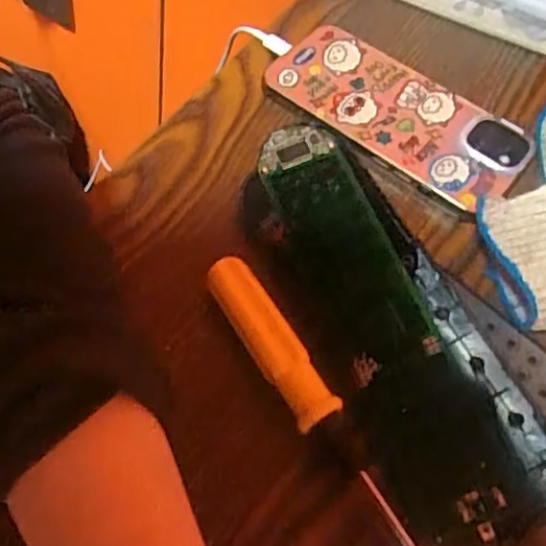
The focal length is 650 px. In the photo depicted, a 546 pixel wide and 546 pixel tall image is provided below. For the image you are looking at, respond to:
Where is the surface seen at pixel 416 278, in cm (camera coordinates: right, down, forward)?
(6.2, 0.2, 29.2)

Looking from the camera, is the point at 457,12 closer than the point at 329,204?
No

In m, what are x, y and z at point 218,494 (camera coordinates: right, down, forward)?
(-0.022, 0.087, 0.268)

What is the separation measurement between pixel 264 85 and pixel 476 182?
0.127 m

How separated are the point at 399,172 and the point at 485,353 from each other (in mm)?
106

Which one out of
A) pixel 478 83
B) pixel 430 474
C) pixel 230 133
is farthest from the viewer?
pixel 478 83

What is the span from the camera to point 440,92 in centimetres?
37.0

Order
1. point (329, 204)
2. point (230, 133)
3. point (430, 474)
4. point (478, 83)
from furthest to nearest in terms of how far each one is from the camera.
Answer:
point (478, 83)
point (230, 133)
point (329, 204)
point (430, 474)

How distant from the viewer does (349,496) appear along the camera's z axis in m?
0.266

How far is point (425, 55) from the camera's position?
0.406 meters

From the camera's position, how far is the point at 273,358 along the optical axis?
0.274 metres

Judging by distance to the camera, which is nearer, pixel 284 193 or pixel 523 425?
pixel 523 425

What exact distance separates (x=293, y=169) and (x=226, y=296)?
6.9cm

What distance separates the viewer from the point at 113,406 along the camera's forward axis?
0.690ft

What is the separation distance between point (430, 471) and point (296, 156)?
5.67 inches

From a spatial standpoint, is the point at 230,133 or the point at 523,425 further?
the point at 230,133

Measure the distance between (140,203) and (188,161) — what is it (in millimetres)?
38

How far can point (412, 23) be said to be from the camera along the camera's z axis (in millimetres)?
415

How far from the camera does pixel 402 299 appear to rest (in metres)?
0.291

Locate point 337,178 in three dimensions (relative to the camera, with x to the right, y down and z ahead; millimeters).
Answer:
(29, -44, 301)

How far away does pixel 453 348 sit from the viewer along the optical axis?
0.283 metres

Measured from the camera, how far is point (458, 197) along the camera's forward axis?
33.6 cm
